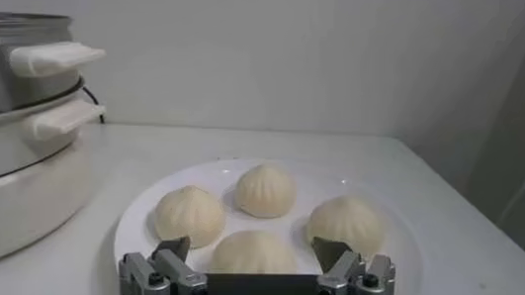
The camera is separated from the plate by thirty-six centimetres.
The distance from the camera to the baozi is thirty-eight centimetres.
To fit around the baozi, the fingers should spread eight centimetres.
